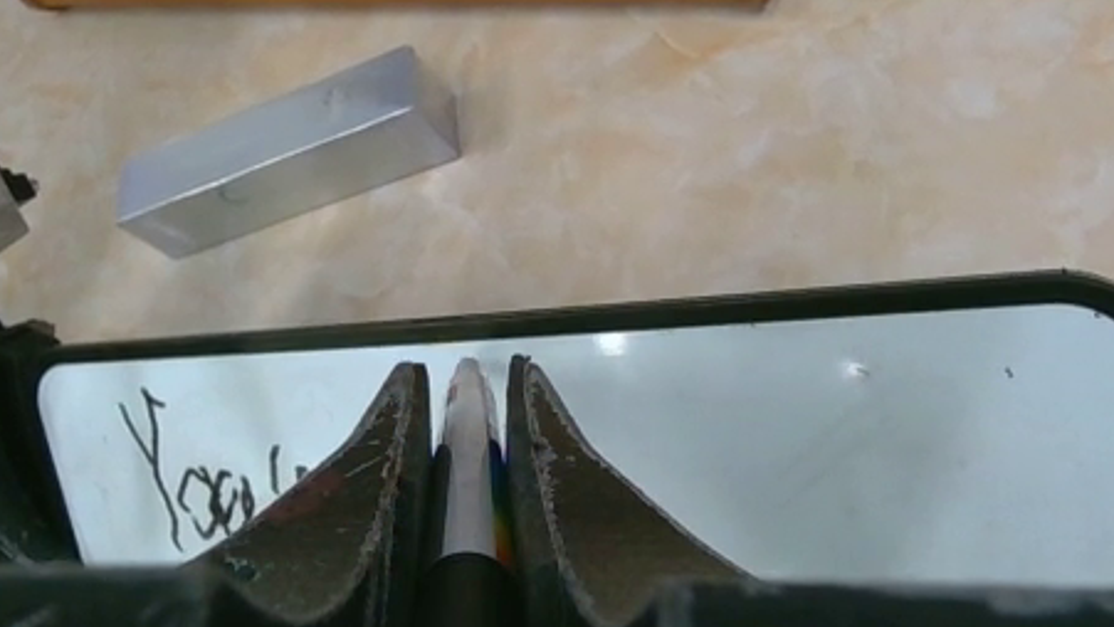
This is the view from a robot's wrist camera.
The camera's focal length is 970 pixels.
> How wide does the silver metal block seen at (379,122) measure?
54 mm.
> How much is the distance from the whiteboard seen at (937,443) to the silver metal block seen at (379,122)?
286 mm.
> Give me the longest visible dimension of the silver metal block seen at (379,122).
172 mm.
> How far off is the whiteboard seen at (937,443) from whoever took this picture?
188 mm.
